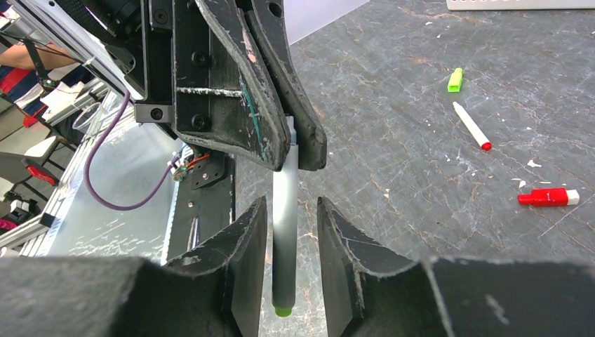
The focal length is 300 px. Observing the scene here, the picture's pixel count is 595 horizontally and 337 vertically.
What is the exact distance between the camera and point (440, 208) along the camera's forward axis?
31.1cm

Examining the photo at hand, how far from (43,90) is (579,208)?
1.648m

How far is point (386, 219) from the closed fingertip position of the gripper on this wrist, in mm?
211

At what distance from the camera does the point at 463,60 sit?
16.38 inches

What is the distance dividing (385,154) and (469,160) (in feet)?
0.307

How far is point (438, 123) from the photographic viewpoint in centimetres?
37.4

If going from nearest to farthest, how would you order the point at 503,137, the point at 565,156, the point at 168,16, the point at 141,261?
the point at 141,261
the point at 168,16
the point at 565,156
the point at 503,137

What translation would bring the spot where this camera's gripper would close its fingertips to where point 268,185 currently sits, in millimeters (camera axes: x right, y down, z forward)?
(-39, 7, 298)

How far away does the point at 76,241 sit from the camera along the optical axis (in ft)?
1.979

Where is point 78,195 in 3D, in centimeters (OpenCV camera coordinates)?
(-52.6, 6.3, 72.6)

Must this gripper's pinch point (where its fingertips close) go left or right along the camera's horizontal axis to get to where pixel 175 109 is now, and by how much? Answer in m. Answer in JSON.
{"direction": "left", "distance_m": 0.057}

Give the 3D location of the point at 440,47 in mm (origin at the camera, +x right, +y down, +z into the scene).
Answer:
(217, -184, 453)

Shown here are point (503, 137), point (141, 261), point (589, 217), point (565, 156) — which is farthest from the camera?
point (503, 137)

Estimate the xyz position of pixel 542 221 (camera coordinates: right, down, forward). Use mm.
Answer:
(216, 45, 263)

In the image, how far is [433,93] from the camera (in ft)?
1.331

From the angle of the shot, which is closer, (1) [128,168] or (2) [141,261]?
(2) [141,261]

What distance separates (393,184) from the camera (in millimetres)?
353

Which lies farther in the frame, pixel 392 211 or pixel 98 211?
pixel 98 211

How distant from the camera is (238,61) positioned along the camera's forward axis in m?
0.114

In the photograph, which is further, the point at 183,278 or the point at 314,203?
the point at 314,203

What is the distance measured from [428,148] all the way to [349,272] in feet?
1.098

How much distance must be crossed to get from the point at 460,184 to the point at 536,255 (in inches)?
3.57

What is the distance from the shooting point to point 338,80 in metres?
0.523

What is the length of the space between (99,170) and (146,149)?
0.157 m

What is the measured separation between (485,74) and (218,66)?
378mm

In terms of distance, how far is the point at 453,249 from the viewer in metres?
0.282

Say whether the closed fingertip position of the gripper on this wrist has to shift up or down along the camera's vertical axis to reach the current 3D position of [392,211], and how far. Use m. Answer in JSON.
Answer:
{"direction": "down", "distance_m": 0.030}
